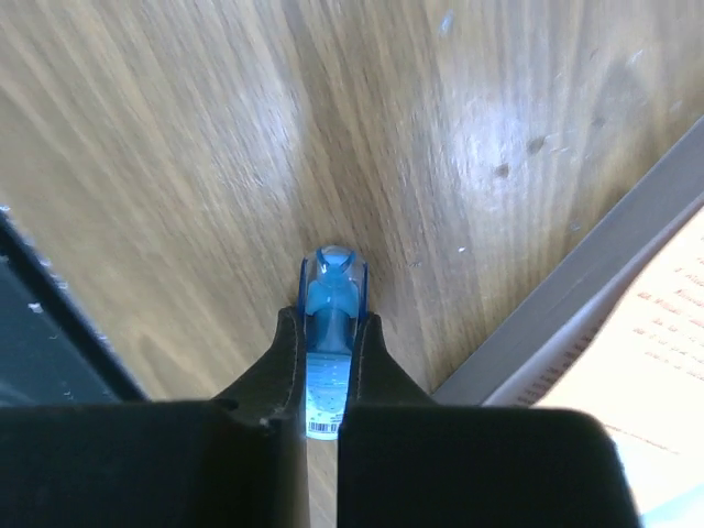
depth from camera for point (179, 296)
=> Close to 0.154 m.
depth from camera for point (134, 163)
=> Close to 0.127 m.
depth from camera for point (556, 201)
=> Close to 0.127 m.
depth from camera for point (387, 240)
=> Close to 0.137 m.
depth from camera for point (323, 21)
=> Close to 0.105 m.
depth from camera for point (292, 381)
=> Close to 0.088 m.
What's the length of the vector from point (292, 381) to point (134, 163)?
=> 0.085 m
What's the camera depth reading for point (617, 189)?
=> The depth is 0.124 m.
